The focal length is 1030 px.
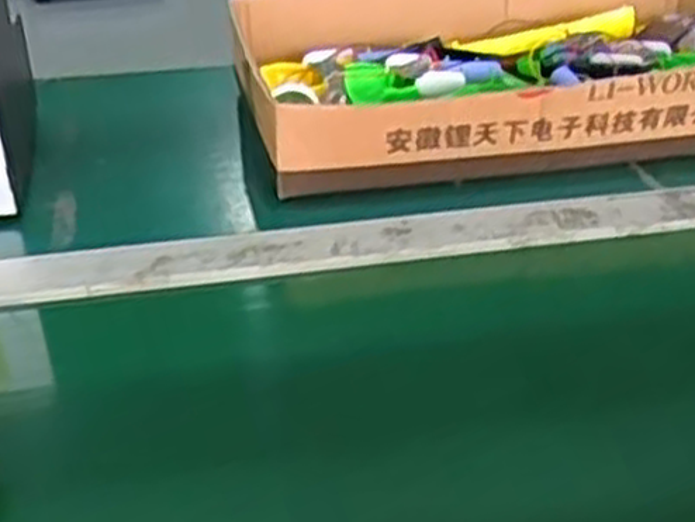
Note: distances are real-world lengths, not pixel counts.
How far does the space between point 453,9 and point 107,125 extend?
0.30 metres

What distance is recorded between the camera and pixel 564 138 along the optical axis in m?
0.74

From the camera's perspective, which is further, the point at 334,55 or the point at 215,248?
the point at 334,55

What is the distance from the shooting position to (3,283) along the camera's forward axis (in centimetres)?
64.2

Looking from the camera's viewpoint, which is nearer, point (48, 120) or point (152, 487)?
point (152, 487)

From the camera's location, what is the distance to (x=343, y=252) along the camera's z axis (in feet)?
2.20

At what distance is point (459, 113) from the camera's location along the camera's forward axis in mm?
712

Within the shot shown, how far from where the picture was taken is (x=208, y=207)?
2.395 ft

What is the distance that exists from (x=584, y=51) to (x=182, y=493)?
0.47 metres

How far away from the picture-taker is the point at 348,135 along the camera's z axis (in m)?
0.70

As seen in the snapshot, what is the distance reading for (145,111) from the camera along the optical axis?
0.84 m

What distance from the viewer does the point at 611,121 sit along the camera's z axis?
0.74 metres

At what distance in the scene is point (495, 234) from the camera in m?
0.69

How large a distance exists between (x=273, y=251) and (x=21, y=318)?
0.673 feet

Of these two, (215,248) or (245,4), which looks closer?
(215,248)

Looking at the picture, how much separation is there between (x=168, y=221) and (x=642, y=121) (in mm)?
344

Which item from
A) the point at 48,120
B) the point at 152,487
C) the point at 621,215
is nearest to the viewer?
the point at 152,487

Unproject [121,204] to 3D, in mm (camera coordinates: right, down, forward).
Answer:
(-155, -38, 722)

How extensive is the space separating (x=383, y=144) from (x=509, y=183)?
106 millimetres

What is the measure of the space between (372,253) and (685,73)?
261 millimetres

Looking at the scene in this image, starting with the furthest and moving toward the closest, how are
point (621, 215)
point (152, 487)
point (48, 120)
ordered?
point (48, 120)
point (621, 215)
point (152, 487)

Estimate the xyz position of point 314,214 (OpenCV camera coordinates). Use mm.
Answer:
(-23, -32, 720)

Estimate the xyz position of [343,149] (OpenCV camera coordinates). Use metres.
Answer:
(-0.002, -0.075, 0.706)
